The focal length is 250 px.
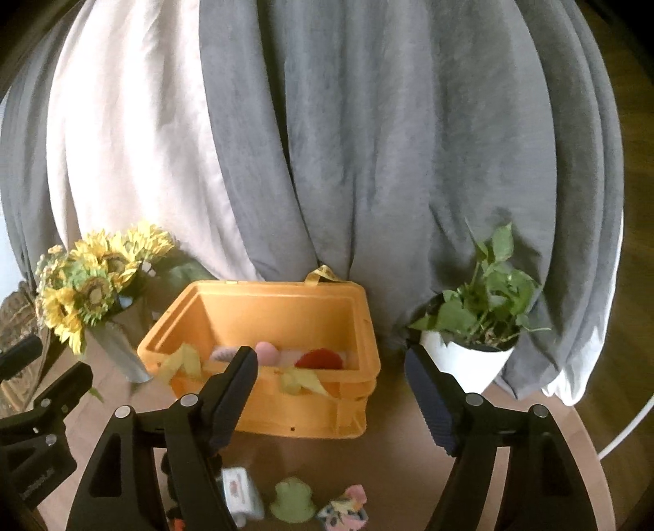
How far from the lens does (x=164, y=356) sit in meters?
0.23

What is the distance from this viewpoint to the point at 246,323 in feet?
1.34

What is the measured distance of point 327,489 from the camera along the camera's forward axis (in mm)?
227

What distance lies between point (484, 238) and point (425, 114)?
190mm

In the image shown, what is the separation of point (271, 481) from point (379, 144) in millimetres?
430

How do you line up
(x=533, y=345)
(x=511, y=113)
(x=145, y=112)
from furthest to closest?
(x=533, y=345), (x=145, y=112), (x=511, y=113)

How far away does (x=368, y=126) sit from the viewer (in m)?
0.31

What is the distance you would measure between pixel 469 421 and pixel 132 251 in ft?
1.31

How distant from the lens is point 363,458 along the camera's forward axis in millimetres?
267

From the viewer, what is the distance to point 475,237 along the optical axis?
12.83 inches

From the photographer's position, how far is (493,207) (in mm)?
281

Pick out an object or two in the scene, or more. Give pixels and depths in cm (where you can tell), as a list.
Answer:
- orange crate (286,413): 28.3 cm
- green soft toy (292,505)
- tabletop (392,462): 26.0 cm
- potted plant (478,323)
- red fuzzy ball (321,360): 34.7 cm

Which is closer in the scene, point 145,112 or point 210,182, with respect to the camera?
point 145,112

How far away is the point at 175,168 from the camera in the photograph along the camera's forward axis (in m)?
0.30

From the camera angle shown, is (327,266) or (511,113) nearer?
(511,113)

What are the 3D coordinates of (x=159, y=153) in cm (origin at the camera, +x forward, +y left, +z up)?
(27.8, 25.7, 19.1)

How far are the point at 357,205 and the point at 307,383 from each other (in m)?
0.26

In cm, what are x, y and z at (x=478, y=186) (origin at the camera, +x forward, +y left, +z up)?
(28.7, -20.4, 13.0)
